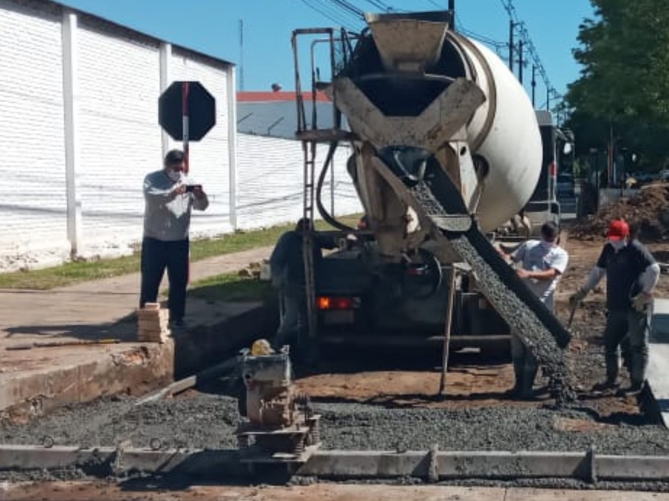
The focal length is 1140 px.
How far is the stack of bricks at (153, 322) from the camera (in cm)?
1096.9
